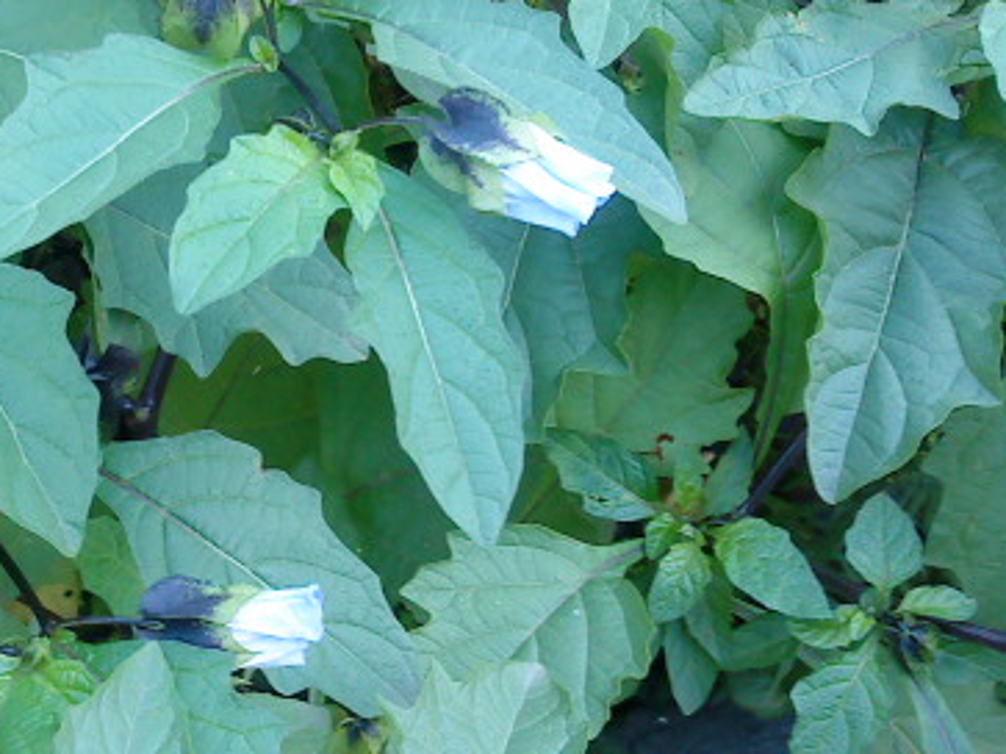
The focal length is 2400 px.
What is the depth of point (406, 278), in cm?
50.2
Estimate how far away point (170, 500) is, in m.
0.559
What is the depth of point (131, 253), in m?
0.560
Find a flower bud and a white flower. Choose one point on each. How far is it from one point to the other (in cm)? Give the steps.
Flower bud: at (514, 164), depth ~ 49.4 cm
White flower: at (552, 181), depth ~ 49.2 cm
Difference across the image ~ 0.8 cm
Depth difference = 49.4 - 49.2 = 0.2 cm
Total distance = sqrt(difference across the image**2 + depth difference**2) = sqrt(0.8**2 + 0.2**2) = 0.8 cm
